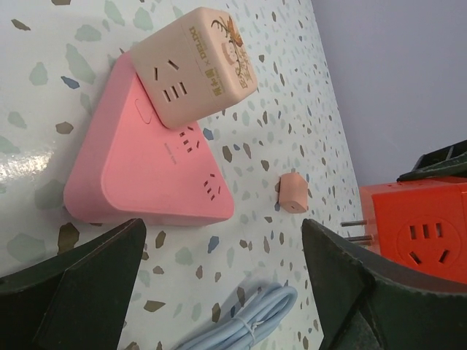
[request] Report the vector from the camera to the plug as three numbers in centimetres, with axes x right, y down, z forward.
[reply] [7.2, 1.9, 36.7]
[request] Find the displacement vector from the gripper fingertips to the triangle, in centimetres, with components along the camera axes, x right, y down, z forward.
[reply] [-4.2, -2.8, 2.6]
